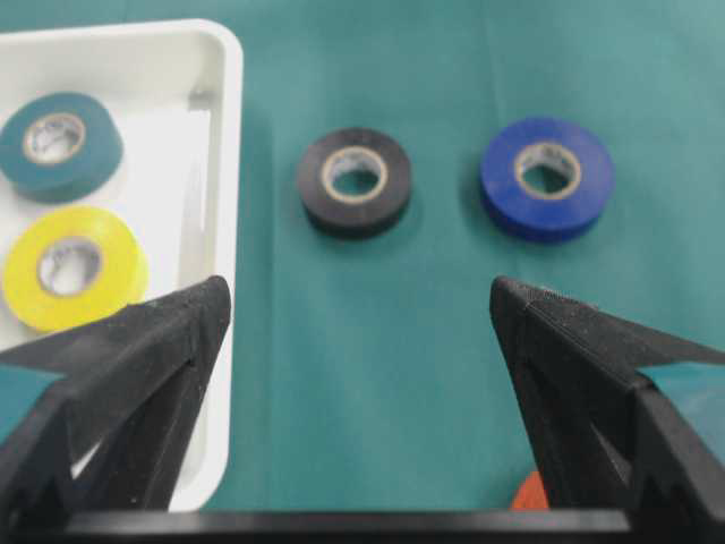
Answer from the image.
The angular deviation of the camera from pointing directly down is 25°.
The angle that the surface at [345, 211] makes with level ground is 3°.
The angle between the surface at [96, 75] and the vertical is 12°.
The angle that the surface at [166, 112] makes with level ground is 1°.
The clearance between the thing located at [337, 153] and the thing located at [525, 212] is 0.040m.
